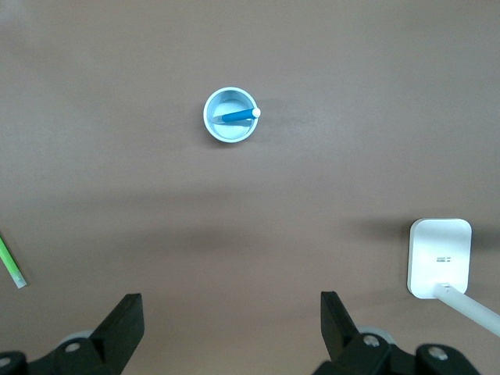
For the blue marker located at (x=252, y=113), what's the left/right correction for the gripper? Reply in plain English.
=> Lining my fingers up with the blue marker located at (x=252, y=113) takes a sideways move of 15mm right.
Report the distance the blue marker located at (x=252, y=113) lies ahead of the fingertips along the gripper's heading. Reply in plain English.
=> Looking down the gripper's axis, the fingertips are behind the blue marker located at (x=252, y=113) by 338mm.
Using the camera on the wrist, should the hand be nudged up or down to point right at the blue marker located at (x=252, y=113)? Reply in plain English.
=> The gripper, to aim squarely at the blue marker located at (x=252, y=113), must move in the image up.
